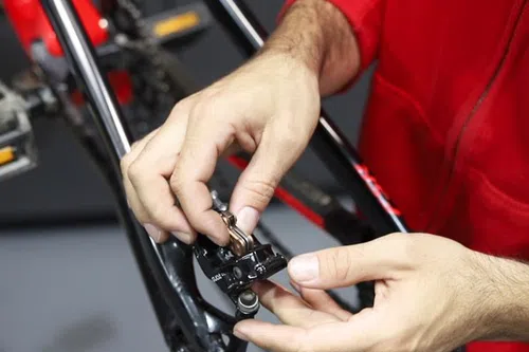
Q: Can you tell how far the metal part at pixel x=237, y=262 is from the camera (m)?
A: 0.636 m.
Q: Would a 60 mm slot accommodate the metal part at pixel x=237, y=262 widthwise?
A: Yep.
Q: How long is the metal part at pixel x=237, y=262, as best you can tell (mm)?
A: 82 mm.
